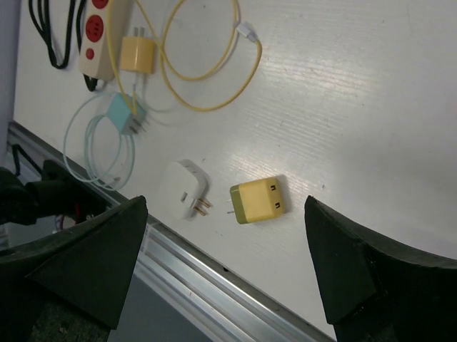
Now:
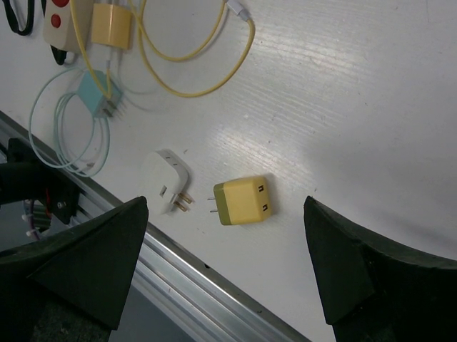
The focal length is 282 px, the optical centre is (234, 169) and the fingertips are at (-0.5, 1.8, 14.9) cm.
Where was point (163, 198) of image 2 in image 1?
[183, 203]
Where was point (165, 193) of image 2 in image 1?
[185, 199]
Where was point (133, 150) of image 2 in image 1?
[155, 163]
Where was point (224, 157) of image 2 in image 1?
[239, 163]
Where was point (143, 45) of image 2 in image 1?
[164, 69]
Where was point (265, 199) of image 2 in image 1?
[277, 197]
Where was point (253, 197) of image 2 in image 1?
[266, 195]
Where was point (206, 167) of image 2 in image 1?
[223, 173]
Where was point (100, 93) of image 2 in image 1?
[127, 111]
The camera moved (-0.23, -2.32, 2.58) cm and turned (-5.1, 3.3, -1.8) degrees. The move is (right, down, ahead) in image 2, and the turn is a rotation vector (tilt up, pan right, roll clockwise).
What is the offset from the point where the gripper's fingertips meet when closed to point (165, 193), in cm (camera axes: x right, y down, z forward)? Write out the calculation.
Same point in image 1: (185, 199)
Lens distortion: small
Without the rotation = (185, 199) rotated by (5.1, -3.3, 1.8) degrees = (168, 172)
Shift in y = 172 - 193 = -21 px
Pixels from centre = 172 - 169 = 3 px
Depth = (focal length * move down - pixels from centre * move ahead) / shift = (282 * (-2.32) - 3 * 2.58) / (-21) = (-654.24 - 7.74) / (-21) = -661.98 / (-21) = 31.5 cm
Right of the camera = (x - centre x) * depth / focal length = (165 - 234) * 31.5 / 282 = -7.7 cm
Down from the camera = (y - centre y) * depth / focal length = (193 - 169) * 31.5 / 282 = 2.7 cm
From the fingertips = (right, down, depth) - fingertips = (-7.7, 2.7, 31.5) - (-0.5, 1.8, 14.9) = (-7.2, 0.9, 16.6) cm
If I closed now, would that point be between the fingertips? no
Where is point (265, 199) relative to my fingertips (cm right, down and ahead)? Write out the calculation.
Same point in image 1: (277, 197)
Lens distortion: small
Without the rotation = (277, 197) rotated by (5.1, -3.3, 1.8) degrees = (260, 173)
Shift in y = 173 - 199 = -26 px
Pixels from centre = 173 - 169 = 4 px
Depth = (focal length * move down - pixels from centre * move ahead) / shift = (282 * (-2.32) - 4 * 2.58) / (-26) = (-654.24 - 10.32) / (-26) = -664.56 / (-26) = 25.6 cm
Right of the camera = (x - centre x) * depth / focal length = (265 - 234) * 25.6 / 282 = 2.8 cm
Down from the camera = (y - centre y) * depth / focal length = (199 - 169) * 25.6 / 282 = 2.7 cm
From the fingertips = (right, down, depth) - fingertips = (2.8, 2.7, 25.6) - (-0.5, 1.8, 14.9) = (3.3, 0.9, 10.7) cm
If I closed now, would that point be between the fingertips? no
